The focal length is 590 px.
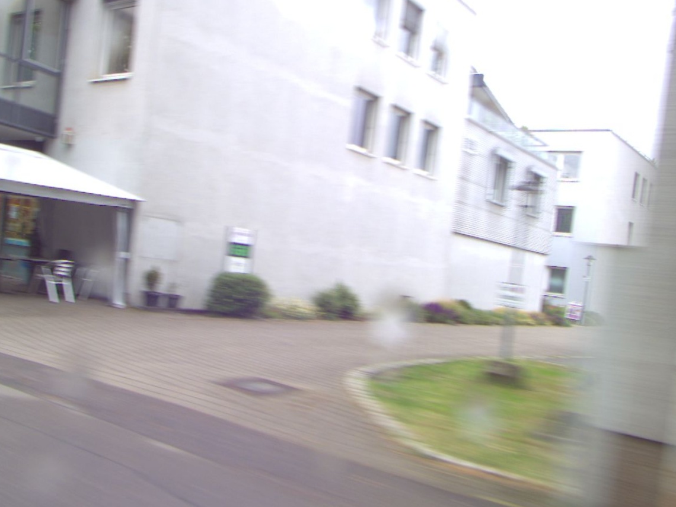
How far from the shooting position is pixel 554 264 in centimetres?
3680

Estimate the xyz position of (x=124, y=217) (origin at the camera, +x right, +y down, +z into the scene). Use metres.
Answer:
(-4.30, -0.69, 11.50)

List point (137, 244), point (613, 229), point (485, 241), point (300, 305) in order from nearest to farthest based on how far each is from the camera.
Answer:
point (137, 244)
point (300, 305)
point (485, 241)
point (613, 229)

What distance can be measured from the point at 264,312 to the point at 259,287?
4.87 feet

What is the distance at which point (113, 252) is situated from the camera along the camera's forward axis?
11.9 m

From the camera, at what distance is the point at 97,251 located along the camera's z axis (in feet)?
39.7

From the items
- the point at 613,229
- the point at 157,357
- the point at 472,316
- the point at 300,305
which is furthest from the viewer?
the point at 613,229

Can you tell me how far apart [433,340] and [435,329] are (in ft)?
10.9

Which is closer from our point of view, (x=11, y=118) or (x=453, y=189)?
(x=11, y=118)

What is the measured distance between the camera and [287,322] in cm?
1336

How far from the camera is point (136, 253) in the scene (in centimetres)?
1176

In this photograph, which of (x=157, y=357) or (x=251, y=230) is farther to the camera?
(x=251, y=230)

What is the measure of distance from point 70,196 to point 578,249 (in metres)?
32.3

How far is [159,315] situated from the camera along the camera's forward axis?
11154 millimetres

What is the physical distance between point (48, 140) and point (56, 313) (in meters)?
5.31

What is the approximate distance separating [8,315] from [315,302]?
7.74m

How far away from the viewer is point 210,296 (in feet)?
41.1

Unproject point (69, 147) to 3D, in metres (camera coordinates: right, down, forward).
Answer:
(-6.09, -2.29, 12.84)

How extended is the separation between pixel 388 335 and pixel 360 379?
6634mm

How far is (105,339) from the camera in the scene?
26.6ft

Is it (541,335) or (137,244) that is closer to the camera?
(137,244)

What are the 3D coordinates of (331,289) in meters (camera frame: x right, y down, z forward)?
(-0.20, 0.98, 16.79)

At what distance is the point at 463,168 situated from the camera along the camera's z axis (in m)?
22.6
